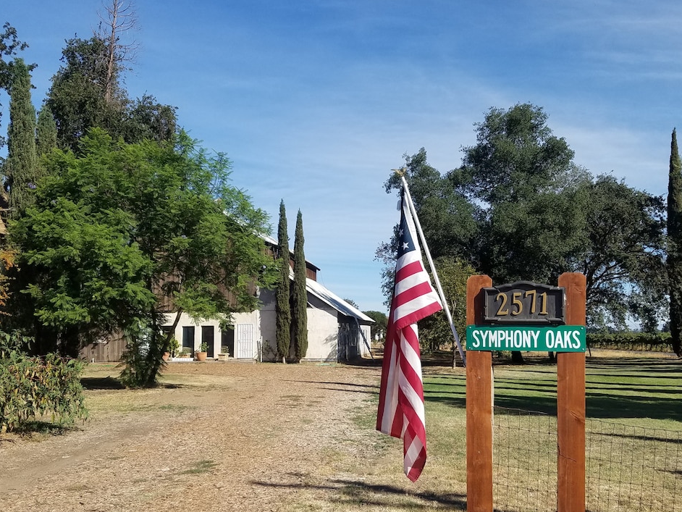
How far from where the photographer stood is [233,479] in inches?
342

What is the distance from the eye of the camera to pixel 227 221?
21263 mm

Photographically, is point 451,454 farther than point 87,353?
No

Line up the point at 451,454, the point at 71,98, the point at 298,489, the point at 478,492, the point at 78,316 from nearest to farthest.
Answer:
the point at 478,492
the point at 298,489
the point at 451,454
the point at 78,316
the point at 71,98

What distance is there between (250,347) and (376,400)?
63.3 ft

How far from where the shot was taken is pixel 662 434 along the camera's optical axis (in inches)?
490

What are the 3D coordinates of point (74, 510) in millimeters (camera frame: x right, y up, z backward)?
(-2896, -2767, -7164)

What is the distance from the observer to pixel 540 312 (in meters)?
4.59

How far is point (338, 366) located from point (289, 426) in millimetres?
21864

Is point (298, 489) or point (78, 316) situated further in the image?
point (78, 316)

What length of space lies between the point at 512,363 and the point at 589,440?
2927cm

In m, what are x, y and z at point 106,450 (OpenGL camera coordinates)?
(-3.82, -3.16, -10.80)

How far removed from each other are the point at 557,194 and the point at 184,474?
31487 millimetres

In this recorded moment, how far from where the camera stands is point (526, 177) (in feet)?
127

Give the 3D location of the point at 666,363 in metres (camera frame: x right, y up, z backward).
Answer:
(19.34, -6.43, -40.19)

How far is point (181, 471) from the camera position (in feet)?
30.2

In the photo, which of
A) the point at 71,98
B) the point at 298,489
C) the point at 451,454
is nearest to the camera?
the point at 298,489

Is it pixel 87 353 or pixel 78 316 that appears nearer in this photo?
pixel 78 316

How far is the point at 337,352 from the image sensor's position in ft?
127

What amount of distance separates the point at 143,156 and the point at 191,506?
1490 cm

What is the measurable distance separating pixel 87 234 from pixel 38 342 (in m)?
7.42

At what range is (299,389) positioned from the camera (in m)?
21.9

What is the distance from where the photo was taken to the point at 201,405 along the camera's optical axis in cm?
1699
